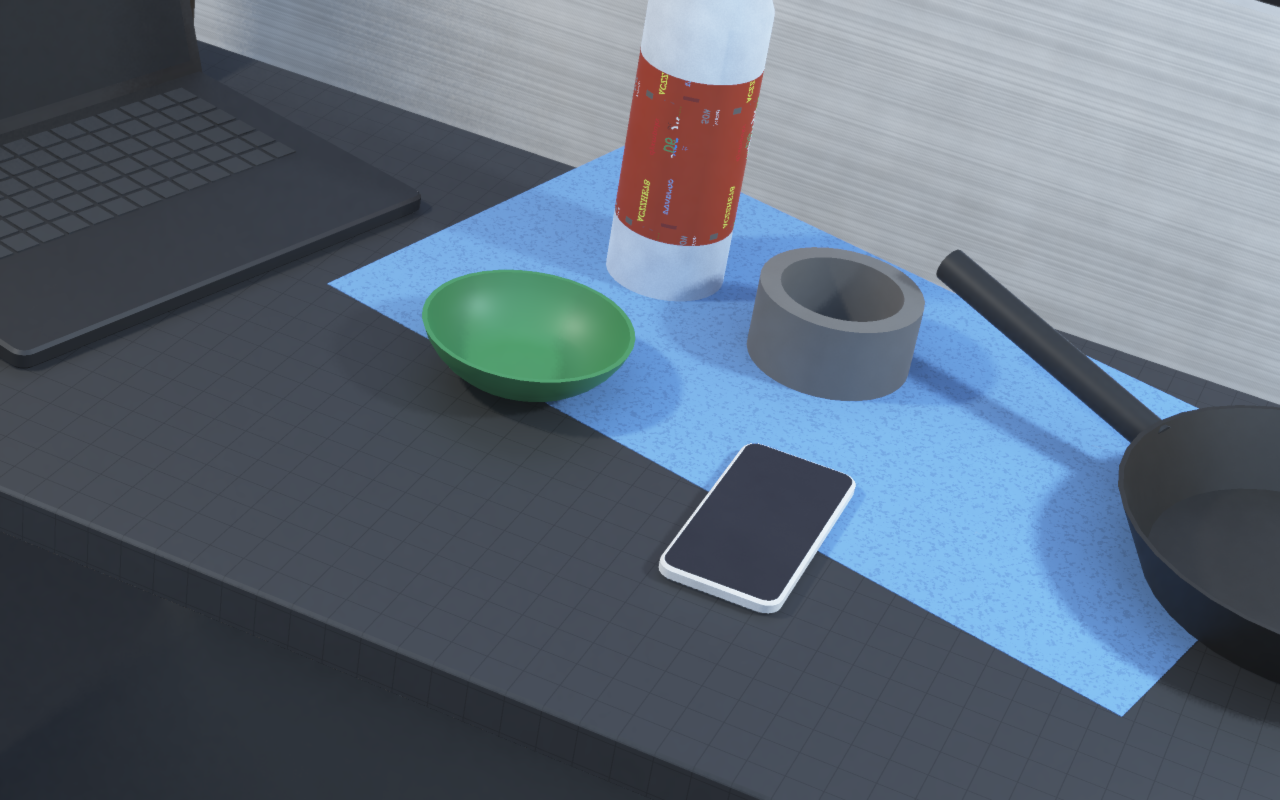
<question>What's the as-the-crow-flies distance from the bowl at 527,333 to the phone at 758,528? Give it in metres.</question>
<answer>About 0.22 metres.</answer>
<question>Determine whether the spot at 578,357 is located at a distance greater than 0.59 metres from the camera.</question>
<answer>Yes.</answer>
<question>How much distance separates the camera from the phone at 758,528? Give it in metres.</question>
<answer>About 1.29 metres.</answer>
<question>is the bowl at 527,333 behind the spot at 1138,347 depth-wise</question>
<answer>No.</answer>
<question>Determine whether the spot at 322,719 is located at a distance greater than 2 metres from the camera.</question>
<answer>Yes.</answer>
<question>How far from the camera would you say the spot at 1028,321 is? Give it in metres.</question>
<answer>About 1.42 metres.</answer>
